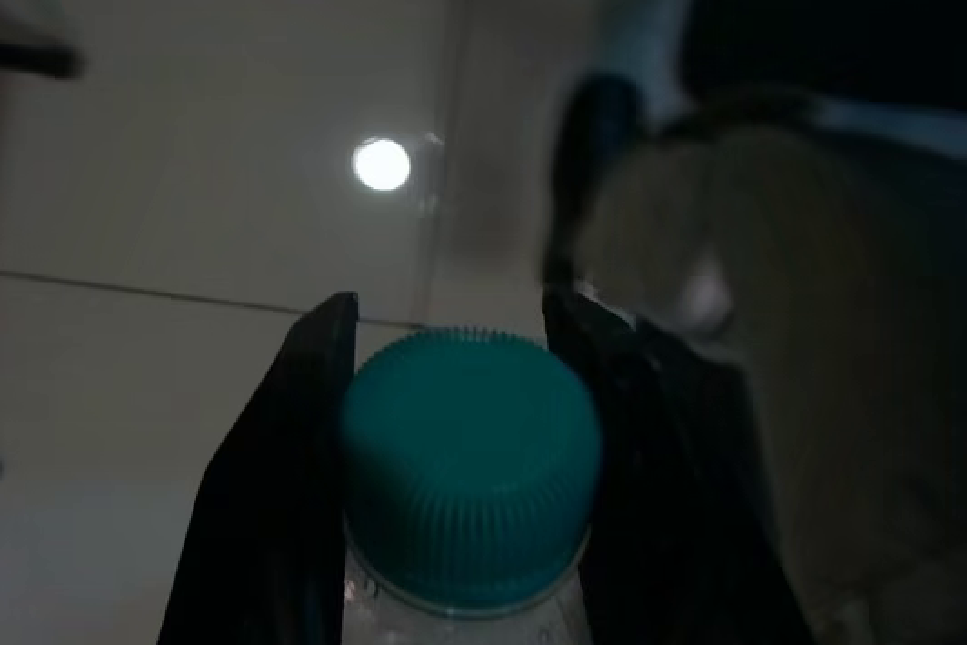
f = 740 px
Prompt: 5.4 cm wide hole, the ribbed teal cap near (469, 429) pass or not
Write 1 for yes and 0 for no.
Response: 1

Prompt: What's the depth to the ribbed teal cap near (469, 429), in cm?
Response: 7

